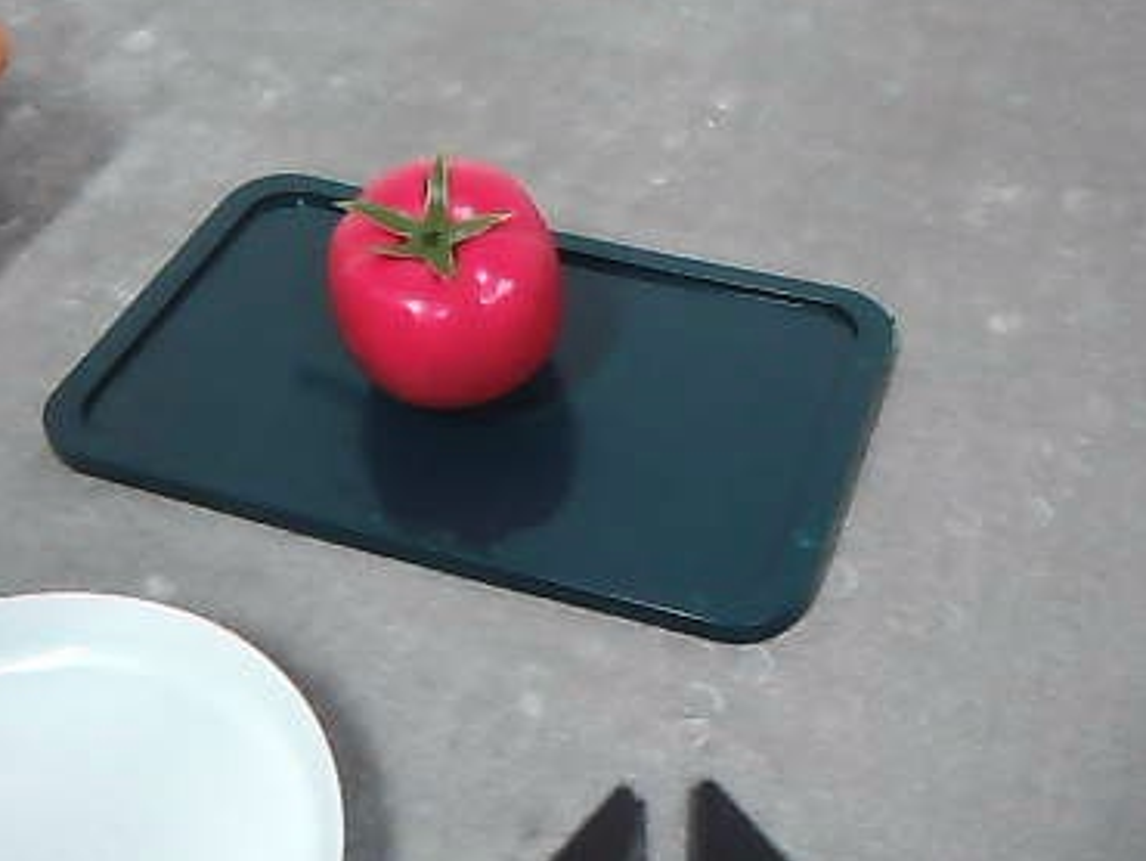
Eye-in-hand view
Quick check: is the tomato located at (444, 255) less than 3 centimeters wide? (Y/N)
=> N
In comparison with the tomato located at (444, 255), is the dark tray located at (667, 478) positioned left or right in the photo?
=> right
To bring the dark tray located at (667, 478) over to the tomato located at (444, 255), does the robot need to move it down or up in the image?
=> up
